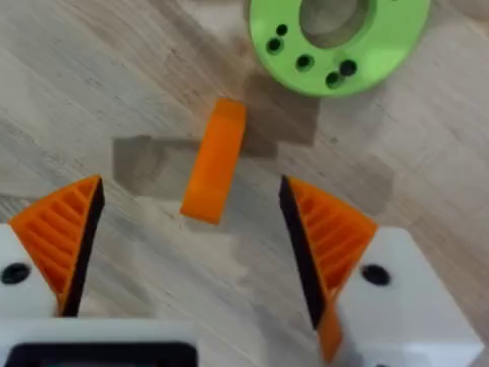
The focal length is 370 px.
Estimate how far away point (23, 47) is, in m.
0.247
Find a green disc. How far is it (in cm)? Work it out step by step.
Position in the image: (339, 70)
Edges: (255, 48), (412, 48)
Span in the image = 412 - 255 = 157 px
True span ≈ 8.2 cm
Depth = focal length · true span / span in the image = 370 · 8.2 / 157 = 19.3 cm
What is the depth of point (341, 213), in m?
0.179
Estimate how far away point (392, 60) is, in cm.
20.0
